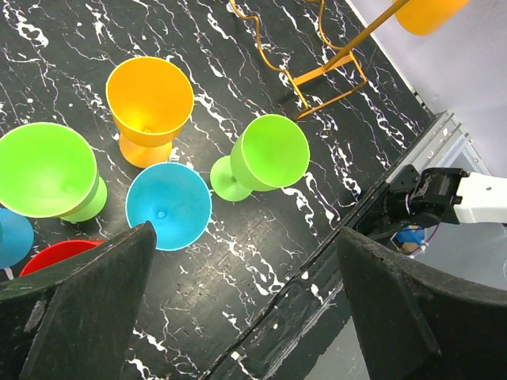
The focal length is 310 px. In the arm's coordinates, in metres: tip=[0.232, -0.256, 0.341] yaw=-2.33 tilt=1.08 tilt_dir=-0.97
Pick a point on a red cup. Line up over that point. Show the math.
Red cup: at (55, 253)
Where the gripper would land: (181, 239)
Error right in the picture ~ -0.109 m
Error up in the picture ~ -0.014 m
Picture right, in the arm's axes = (cos(yaw), sin(yaw)) = (cos(-2.33), sin(-2.33)) = (-0.688, -0.725)
Picture up, in the arm's axes = (-sin(yaw), cos(yaw)) = (0.725, -0.688)
Move = error right * picture right + error up * picture up = -0.109 * (-0.688, -0.725) + (-0.014) * (0.725, -0.688) = (0.065, 0.089) m
New position = tip + move = (0.232, -0.256) + (0.065, 0.089) = (0.297, -0.167) m
Length of the move = sqrt(0.065**2 + 0.089**2) = 0.110 m
Lined up before moving (within 0.02 m)? 0.110 >= 0.02, so no
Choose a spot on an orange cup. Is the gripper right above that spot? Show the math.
Orange cup: at (148, 91)
Where the gripper would land: (181, 239)
Error right in the picture ~ -0.040 m
Error up in the picture ~ 0.164 m
Picture right, in the arm's axes = (cos(yaw), sin(yaw)) = (cos(-2.33), sin(-2.33)) = (-0.688, -0.725)
Picture up, in the arm's axes = (-sin(yaw), cos(yaw)) = (0.725, -0.688)
Move = error right * picture right + error up * picture up = -0.040 * (-0.688, -0.725) + 0.164 * (0.725, -0.688) = (0.146, -0.084) m
New position = tip + move = (0.232, -0.256) + (0.146, -0.084) = (0.378, -0.340) m
Length of the move = sqrt(0.146**2 + (-0.084)**2) = 0.168 m
Lined up (within 0.02 m)? 0.168 >= 0.02, so no
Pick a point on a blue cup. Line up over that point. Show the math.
Blue cup: at (169, 195)
Where the gripper would land: (181, 239)
Error right in the picture ~ -0.006 m
Error up in the picture ~ 0.054 m
Picture right, in the arm's axes = (cos(yaw), sin(yaw)) = (cos(-2.33), sin(-2.33)) = (-0.688, -0.725)
Picture up, in the arm's axes = (-sin(yaw), cos(yaw)) = (0.725, -0.688)
Move = error right * picture right + error up * picture up = -0.006 * (-0.688, -0.725) + 0.054 * (0.725, -0.688) = (0.043, -0.033) m
New position = tip + move = (0.232, -0.256) + (0.043, -0.033) = (0.275, -0.289) m
Length of the move = sqrt(0.043**2 + (-0.033)**2) = 0.054 m
Lined up before moving (within 0.02 m)? 0.054 >= 0.02, so no
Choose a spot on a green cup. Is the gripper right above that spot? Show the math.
Green cup: at (268, 160)
Where the gripper would land: (181, 239)
Error right in the picture ~ 0.116 m
Error up in the picture ~ 0.106 m
Picture right, in the arm's axes = (cos(yaw), sin(yaw)) = (cos(-2.33), sin(-2.33)) = (-0.688, -0.725)
Picture up, in the arm's axes = (-sin(yaw), cos(yaw)) = (0.725, -0.688)
Move = error right * picture right + error up * picture up = 0.116 * (-0.688, -0.725) + 0.106 * (0.725, -0.688) = (-0.003, -0.157) m
New position = tip + move = (0.232, -0.256) + (-0.003, -0.157) = (0.229, -0.413) m
Length of the move = sqrt((-0.003)**2 + (-0.157)**2) = 0.157 m
Lined up (within 0.02 m)? 0.157 >= 0.02, so no
